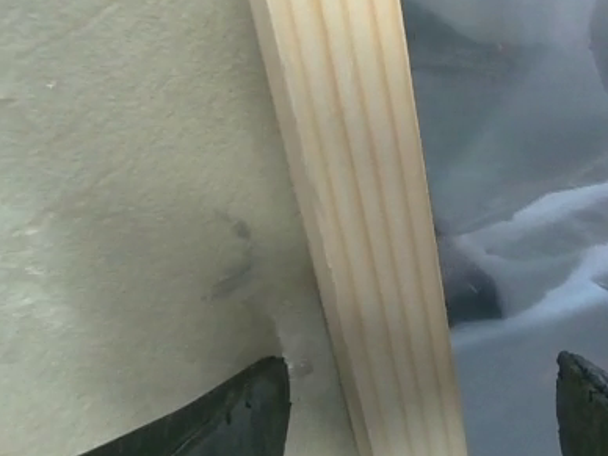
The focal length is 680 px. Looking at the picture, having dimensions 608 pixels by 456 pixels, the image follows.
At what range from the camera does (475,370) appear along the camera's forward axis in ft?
0.532

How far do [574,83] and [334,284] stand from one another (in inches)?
2.60

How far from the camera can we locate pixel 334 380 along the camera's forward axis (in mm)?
156

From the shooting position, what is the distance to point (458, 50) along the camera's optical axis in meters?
0.131

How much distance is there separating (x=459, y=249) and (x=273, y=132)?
0.049m

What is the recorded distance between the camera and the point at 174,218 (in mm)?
137

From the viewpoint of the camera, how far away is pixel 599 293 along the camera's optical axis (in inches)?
6.34

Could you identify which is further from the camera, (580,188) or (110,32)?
(580,188)

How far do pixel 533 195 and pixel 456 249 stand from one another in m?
0.021

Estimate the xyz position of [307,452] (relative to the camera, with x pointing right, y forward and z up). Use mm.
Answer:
(1, 161, -53)

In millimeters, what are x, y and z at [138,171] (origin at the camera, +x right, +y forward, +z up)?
(-29, 133, 10)

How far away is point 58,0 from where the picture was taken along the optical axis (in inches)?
4.75

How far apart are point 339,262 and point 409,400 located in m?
0.038

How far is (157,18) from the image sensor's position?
0.124m

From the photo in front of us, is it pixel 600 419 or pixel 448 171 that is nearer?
pixel 600 419

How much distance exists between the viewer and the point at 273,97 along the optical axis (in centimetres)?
12.7

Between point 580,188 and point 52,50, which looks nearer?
point 52,50

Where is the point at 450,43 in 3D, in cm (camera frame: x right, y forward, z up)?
(2.9, 13.0, 3.6)

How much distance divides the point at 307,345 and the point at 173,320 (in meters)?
0.029

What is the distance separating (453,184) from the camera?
5.61 inches

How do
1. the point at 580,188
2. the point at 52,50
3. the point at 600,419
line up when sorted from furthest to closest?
1. the point at 580,188
2. the point at 52,50
3. the point at 600,419

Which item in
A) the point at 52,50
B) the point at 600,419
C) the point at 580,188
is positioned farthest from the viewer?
the point at 580,188
